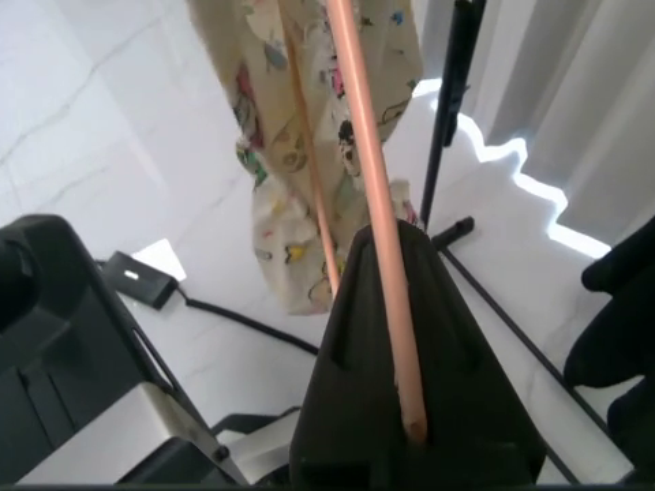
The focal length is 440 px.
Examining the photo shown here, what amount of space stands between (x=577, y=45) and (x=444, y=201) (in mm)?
527

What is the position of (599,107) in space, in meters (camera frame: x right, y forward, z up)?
(0.658, 1.024, 0.335)

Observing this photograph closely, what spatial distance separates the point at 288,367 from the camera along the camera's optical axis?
3.649 feet

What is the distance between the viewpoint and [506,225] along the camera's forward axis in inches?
49.76

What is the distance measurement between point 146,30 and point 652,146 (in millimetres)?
1763

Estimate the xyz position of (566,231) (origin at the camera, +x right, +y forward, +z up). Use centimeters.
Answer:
(68.4, 121.9, 4.1)

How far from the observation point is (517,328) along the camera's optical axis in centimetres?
113.5

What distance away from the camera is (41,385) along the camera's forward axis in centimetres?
35.5

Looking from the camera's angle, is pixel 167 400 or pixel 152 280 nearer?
pixel 167 400

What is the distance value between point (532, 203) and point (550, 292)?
27.8cm

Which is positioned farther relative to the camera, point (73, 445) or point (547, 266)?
point (547, 266)

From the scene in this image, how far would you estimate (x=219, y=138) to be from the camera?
1.468 m

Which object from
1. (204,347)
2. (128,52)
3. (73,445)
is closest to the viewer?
(73,445)

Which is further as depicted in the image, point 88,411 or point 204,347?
point 204,347

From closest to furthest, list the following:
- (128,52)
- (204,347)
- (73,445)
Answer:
(73,445) < (204,347) < (128,52)

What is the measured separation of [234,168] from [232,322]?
505 mm

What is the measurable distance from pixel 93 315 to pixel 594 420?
43.52 inches

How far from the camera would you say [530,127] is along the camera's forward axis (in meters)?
1.275

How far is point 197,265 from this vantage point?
126.7 centimetres

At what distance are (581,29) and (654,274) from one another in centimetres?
73.0

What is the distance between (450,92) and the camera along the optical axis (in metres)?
0.749

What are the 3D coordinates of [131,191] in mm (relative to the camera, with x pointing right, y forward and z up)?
(-610, 1411, 169)

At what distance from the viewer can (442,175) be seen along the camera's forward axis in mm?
1376
